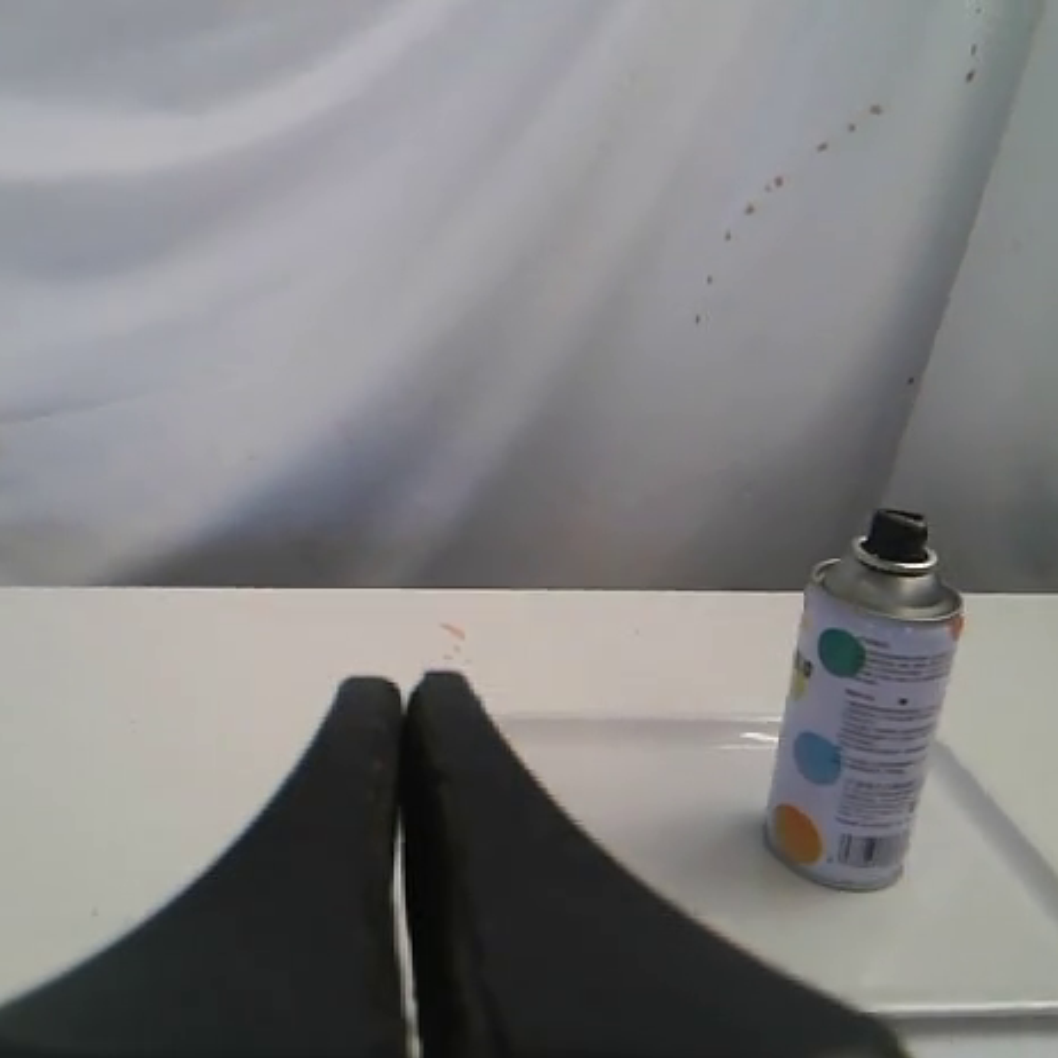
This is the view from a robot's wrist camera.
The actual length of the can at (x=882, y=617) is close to 6.7 in.
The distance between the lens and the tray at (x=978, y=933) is 19.1 in.
